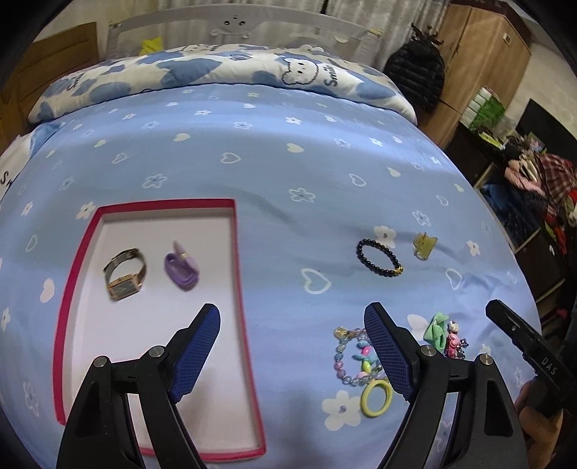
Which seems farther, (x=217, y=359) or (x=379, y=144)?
(x=379, y=144)

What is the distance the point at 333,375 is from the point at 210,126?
53.4cm

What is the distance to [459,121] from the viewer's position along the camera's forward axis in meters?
1.248

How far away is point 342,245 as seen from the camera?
305mm

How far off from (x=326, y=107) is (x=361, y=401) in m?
0.822

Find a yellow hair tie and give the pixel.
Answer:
[377, 397]

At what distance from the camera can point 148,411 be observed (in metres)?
0.041

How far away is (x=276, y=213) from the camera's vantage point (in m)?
0.317

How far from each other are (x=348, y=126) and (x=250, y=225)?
20.19 inches

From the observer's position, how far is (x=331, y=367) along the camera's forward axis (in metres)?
0.197

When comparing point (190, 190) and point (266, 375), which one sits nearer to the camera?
point (266, 375)

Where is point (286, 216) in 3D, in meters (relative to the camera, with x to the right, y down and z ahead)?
(-0.007, -0.044, 0.316)

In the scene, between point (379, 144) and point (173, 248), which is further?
point (379, 144)

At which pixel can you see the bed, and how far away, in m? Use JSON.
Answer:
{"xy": [252, 173], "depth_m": 0.362}

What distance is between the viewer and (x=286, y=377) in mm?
186

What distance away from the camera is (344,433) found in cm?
15.3

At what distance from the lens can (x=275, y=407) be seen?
0.164m

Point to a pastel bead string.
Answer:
(352, 355)

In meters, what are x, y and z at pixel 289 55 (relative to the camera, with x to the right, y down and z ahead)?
(-0.007, -0.884, 0.743)

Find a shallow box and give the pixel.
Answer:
(69, 310)

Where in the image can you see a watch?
[124, 274]

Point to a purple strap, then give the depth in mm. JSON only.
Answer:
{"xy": [181, 268], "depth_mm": 224}

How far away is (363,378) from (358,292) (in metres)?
0.106
